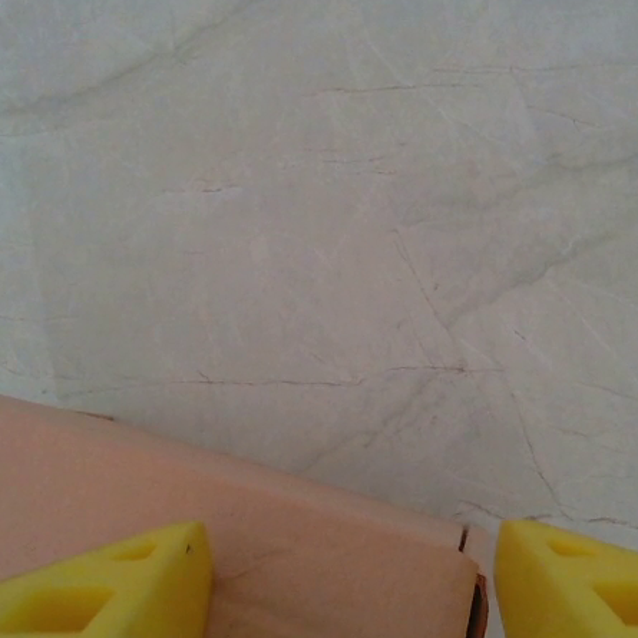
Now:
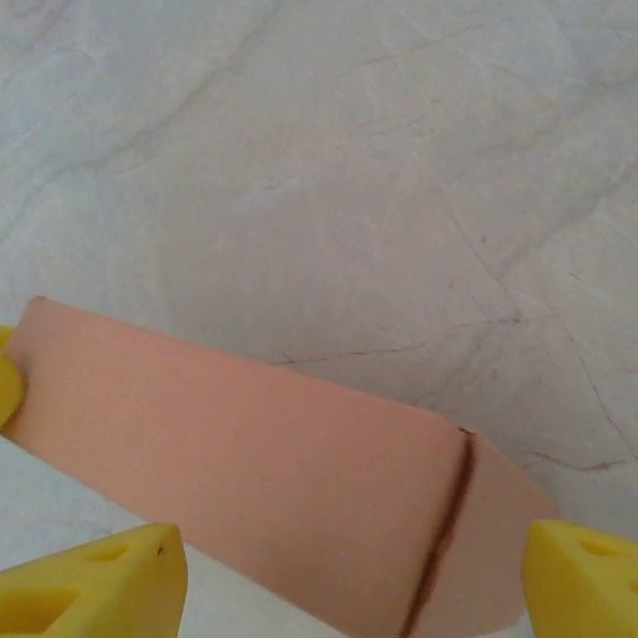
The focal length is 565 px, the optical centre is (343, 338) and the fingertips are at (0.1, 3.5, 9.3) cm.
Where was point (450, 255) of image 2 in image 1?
[401, 297]
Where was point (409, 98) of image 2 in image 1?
[375, 134]
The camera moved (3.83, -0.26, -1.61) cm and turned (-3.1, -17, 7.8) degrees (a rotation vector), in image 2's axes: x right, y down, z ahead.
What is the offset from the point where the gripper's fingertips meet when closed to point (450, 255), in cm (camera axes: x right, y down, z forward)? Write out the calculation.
Match in image 1: (401, 297)
Lens distortion: small
Corrected for the turn = (401, 297) rotated by (3.1, 17, -7.8) degrees = (573, 241)
Shift in x = 573 - 450 = 123 px
Pixels from centre = 573 - 343 = 230 px
Depth = (focal length * move right - pixels from centre * move ahead) / shift = (565 * 3.83 - 230 * (-1.61)) / 123 = (2163.95 - (-370.3)) / 123 = 2534.25 / 123 = 20.6 cm
Right of the camera = (x - centre x) * depth / focal length = (450 - 343) * 20.6 / 565 = 3.9 cm
Down from the camera = (y - centre y) * depth / focal length = (255 - 338) * 20.6 / 565 = -3.0 cm
Offset = (right, down, depth) - fingertips = (3.9, -3.0, 20.6) - (0.1, 3.5, 9.3) = (3.8, -6.5, 11.3) cm
Is that point where the fingertips would close? no
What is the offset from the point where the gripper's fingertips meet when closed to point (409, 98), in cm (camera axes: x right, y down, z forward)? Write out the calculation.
Match in image 1: (375, 134)
Lens distortion: small
Corrected for the turn = (375, 134) rotated by (3.1, 17, -7.8) degrees = (520, 71)
Shift in x = 520 - 409 = 111 px
Pixels from centre = 520 - 343 = 177 px
Depth = (focal length * move right - pixels from centre * move ahead) / shift = (565 * 3.83 - 177 * (-1.61)) / 111 = (2163.95 - (-284.97)) / 111 = 2448.92 / 111 = 22.1 cm
Right of the camera = (x - centre x) * depth / focal length = (409 - 343) * 22.1 / 565 = 2.6 cm
Down from the camera = (y - centre y) * depth / focal length = (98 - 338) * 22.1 / 565 = -9.4 cm
Offset = (right, down, depth) - fingertips = (2.6, -9.4, 22.1) - (0.1, 3.5, 9.3) = (2.5, -12.9, 12.8) cm
Is that point where the fingertips would close? no
